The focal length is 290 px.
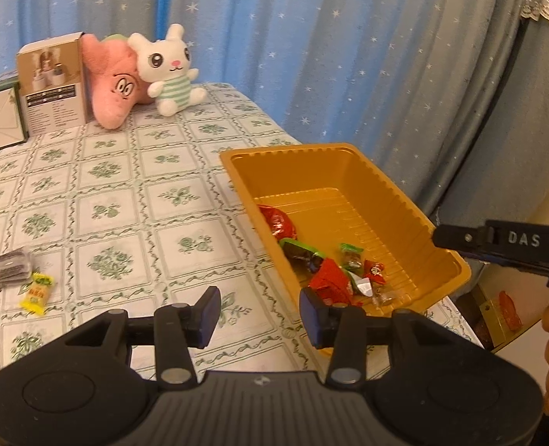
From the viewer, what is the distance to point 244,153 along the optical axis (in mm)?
359

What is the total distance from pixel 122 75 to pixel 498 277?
1.598 meters

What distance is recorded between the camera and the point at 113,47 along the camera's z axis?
431mm

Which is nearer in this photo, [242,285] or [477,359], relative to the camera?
[477,359]

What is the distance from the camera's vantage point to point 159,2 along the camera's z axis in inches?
20.55

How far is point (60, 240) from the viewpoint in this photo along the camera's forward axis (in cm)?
28.0

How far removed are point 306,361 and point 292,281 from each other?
8.3 cm

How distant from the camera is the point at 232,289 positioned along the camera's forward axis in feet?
0.949

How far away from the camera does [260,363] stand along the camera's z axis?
0.239 metres

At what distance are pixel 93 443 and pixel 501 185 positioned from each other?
1199 mm

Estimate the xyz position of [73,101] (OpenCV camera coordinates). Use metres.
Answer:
(-0.388, -0.238, 0.429)

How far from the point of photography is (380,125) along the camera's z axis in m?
1.032

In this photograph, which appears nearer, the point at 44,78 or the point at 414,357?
the point at 414,357

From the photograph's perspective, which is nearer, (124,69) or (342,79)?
(124,69)

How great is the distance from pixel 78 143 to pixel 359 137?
0.961 meters

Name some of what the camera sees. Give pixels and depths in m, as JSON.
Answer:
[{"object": "tablecloth", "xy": [114, 218], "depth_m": 0.322}]

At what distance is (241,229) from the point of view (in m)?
0.353

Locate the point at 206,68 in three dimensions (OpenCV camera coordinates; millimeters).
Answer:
(-181, -418, 694)
